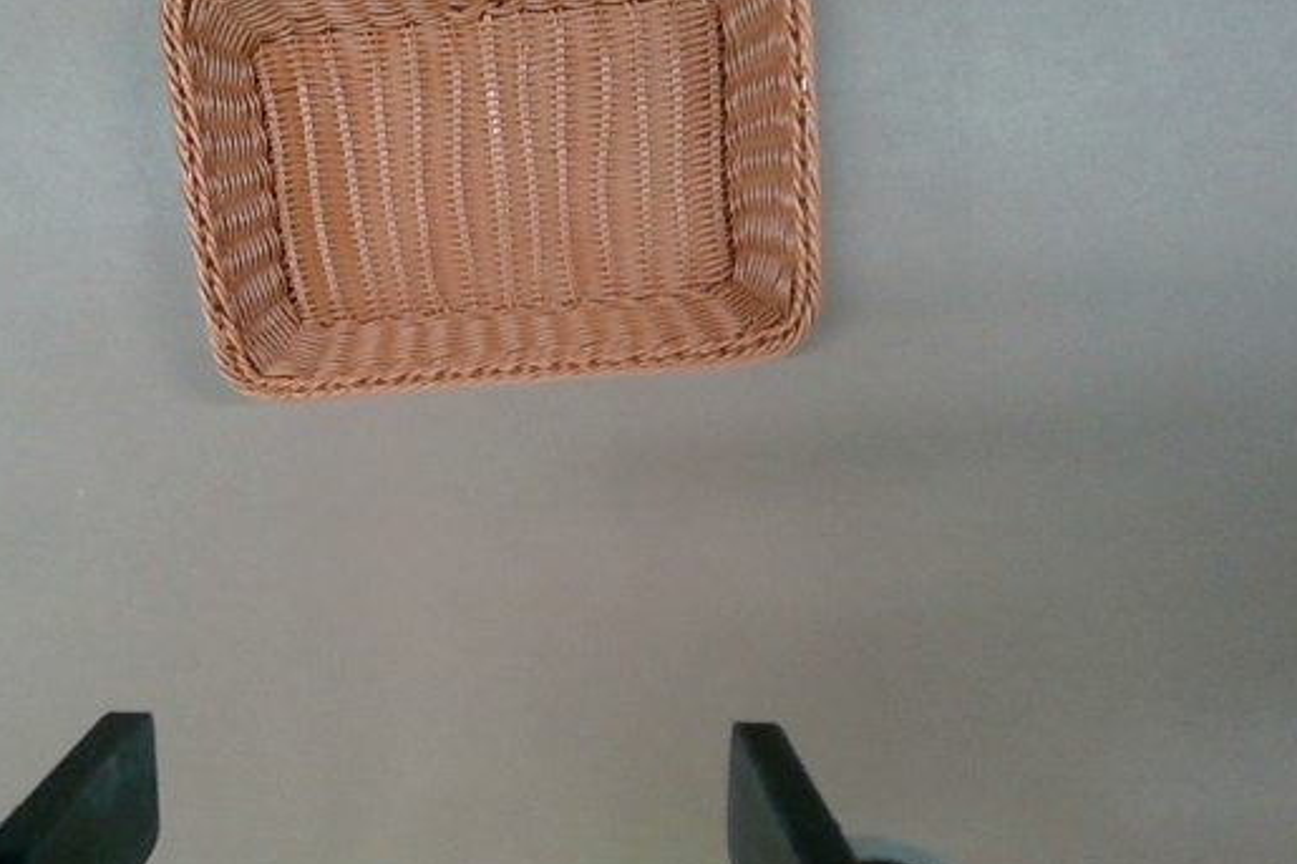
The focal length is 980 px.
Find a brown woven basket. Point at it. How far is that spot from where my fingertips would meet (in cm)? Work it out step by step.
Where the fingertips would meet: pixel (445, 775), depth ≈ 16.4 cm
Brown woven basket: pixel (489, 149), depth ≈ 59.0 cm
Forward = object depth - fingertip depth = 59.0 - 16.4 = 42.6 cm
Right of the fingertips ≈ 0.0 cm
Down from the fingertips ≈ -21.7 cm
Total distance = √(forward² + right² + down²) = √(42.6² + 0.0² + (-21.7)²) = 47.8 cm
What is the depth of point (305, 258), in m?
0.604
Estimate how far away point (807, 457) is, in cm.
62.5
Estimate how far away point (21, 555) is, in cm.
64.6
